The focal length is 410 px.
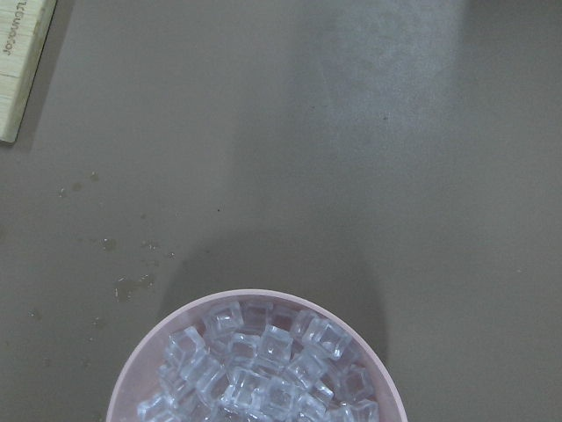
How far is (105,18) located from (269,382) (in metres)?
0.39

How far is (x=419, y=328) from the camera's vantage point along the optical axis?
34.4 cm

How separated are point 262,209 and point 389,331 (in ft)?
0.50

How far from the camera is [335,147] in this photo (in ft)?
1.22

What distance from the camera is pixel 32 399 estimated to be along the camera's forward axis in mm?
385

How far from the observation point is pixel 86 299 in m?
0.39

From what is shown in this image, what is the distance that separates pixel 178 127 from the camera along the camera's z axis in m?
0.40

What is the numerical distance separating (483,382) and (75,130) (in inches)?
17.42

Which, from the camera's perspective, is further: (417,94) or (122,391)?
(417,94)

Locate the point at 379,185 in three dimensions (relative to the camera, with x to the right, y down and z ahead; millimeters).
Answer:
(87, -22, 362)

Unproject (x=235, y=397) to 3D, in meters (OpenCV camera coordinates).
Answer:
(-0.034, 0.138, 0.299)

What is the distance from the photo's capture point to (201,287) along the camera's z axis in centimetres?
37.3

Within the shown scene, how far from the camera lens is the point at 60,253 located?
1.305 ft

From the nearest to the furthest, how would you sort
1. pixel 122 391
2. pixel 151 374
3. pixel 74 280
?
pixel 122 391, pixel 151 374, pixel 74 280

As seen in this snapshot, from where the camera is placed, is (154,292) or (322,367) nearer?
(322,367)

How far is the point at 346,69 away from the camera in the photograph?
0.38m

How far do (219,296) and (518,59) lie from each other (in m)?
0.33

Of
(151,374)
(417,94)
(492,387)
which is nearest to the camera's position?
(151,374)

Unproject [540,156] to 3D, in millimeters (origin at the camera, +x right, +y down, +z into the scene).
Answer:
(221, -45, 346)

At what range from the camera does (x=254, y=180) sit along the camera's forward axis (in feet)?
1.24

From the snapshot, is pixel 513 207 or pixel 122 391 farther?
pixel 513 207

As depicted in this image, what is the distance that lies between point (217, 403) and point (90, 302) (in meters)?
0.17

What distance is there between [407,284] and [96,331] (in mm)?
290
